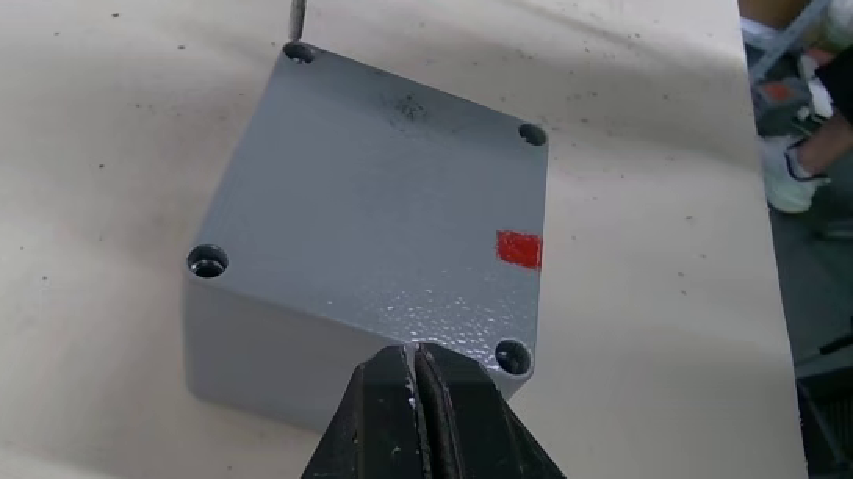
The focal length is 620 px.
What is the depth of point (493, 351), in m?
0.117
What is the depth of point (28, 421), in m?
0.142
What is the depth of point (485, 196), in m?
0.143
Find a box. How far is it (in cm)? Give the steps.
Pixel: (262, 370)
Edges: (212, 206), (535, 319)
Apparent size = √((535 - 212)² + (319 - 206)²) = 342 px
Physical size ≈ 6.9 cm
Distance = focal length · physical size / apparent size = 620 · 6.9 / 342 = 12.5 cm
